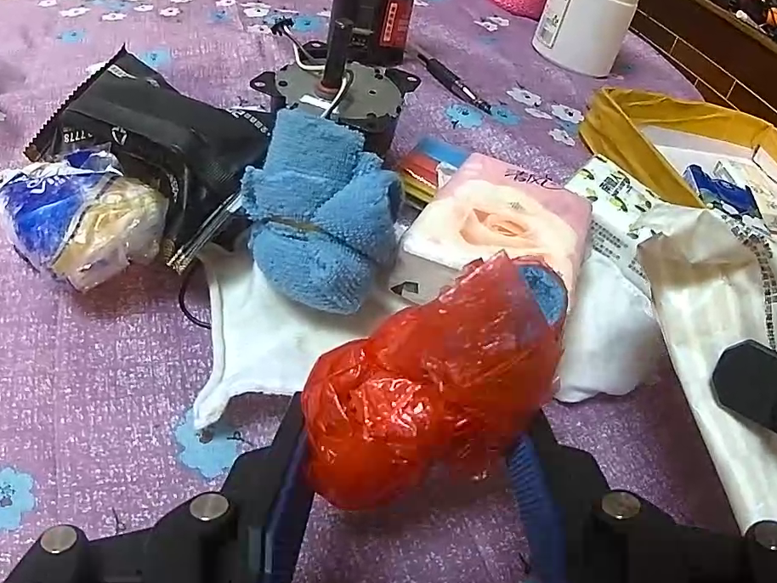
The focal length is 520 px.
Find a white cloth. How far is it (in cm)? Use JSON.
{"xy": [264, 343], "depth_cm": 16.8}
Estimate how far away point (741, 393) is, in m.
0.114
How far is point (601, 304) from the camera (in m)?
0.190
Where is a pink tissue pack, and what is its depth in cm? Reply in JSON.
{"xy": [494, 233], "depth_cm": 16.5}
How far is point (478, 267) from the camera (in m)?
0.108
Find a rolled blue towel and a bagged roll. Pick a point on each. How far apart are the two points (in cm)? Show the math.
Rolled blue towel: at (320, 216), depth: about 14.7 cm
Bagged roll: at (77, 224), depth: about 14.8 cm
Offset across the image: about 8.5 cm
Depth offset = 14.8 - 14.7 = 0.1 cm
Distance = sqrt(offset across the image^2 + depth offset^2) = sqrt(8.5^2 + 0.1^2) = 8.5 cm
